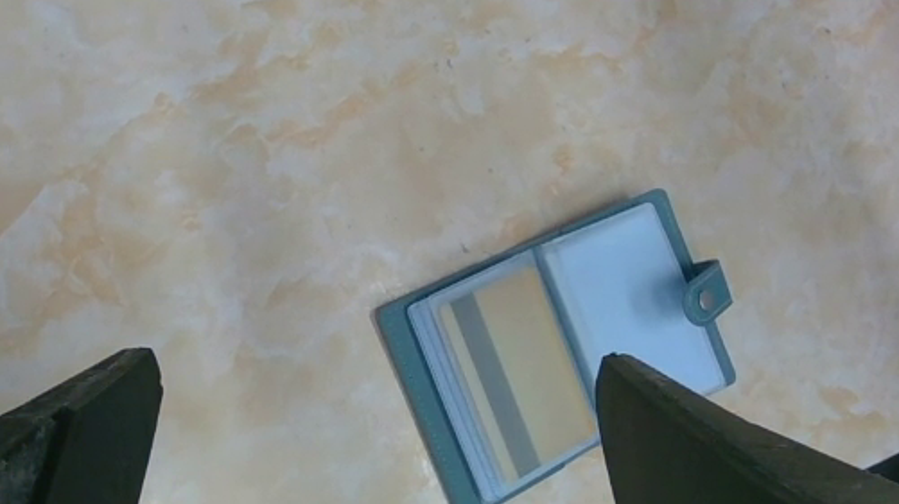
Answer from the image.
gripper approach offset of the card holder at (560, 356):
123 mm
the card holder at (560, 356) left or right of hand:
right
